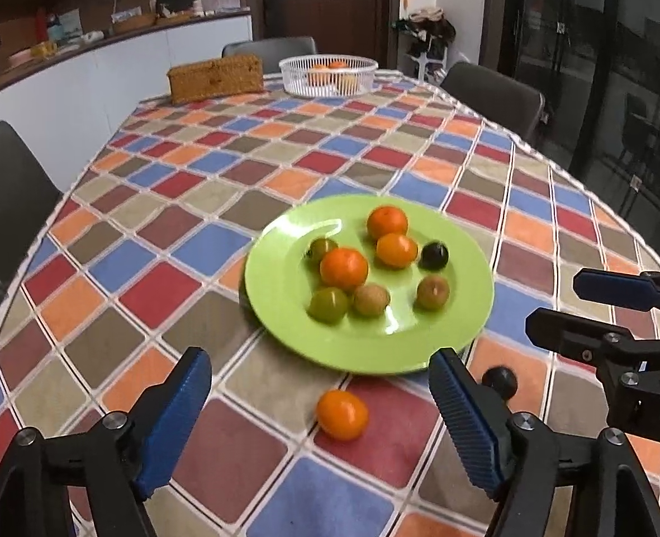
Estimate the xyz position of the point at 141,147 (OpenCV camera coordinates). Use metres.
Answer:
(-0.369, -0.237, 0.572)

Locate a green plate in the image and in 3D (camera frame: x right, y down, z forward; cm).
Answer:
(290, 273), at (-3.5, 0.5, 30.4)

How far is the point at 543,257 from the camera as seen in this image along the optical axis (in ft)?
1.112

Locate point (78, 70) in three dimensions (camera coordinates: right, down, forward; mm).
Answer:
(-1201, -949, 1112)

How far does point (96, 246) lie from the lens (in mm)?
348

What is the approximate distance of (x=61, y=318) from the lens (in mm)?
267

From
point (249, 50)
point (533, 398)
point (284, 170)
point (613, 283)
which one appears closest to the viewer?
point (613, 283)

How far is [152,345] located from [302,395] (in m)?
0.132

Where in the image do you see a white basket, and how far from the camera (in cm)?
(328,75), 74.2 cm

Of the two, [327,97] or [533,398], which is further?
[327,97]

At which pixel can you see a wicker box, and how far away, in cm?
[215,77], 76.1 cm

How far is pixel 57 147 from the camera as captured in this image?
3.296ft

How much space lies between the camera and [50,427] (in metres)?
0.184

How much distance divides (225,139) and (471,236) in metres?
0.450

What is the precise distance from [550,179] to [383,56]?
2.062 m

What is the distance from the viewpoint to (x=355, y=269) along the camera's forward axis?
0.907 ft

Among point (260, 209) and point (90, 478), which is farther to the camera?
point (260, 209)

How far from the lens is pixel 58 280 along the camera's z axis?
0.305 meters

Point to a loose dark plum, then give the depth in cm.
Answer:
(500, 376), 21.3 cm

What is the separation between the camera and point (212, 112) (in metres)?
0.703

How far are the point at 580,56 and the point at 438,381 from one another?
174.2 cm
